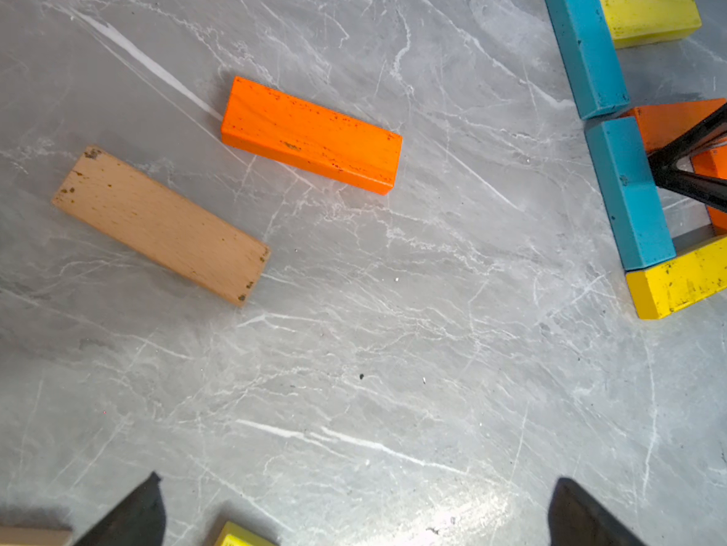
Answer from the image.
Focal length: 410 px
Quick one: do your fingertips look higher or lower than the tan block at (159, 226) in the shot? Lower.
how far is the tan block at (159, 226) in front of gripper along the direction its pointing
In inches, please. 4.2 inches.
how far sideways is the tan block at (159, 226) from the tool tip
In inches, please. 3.4 inches to the left.
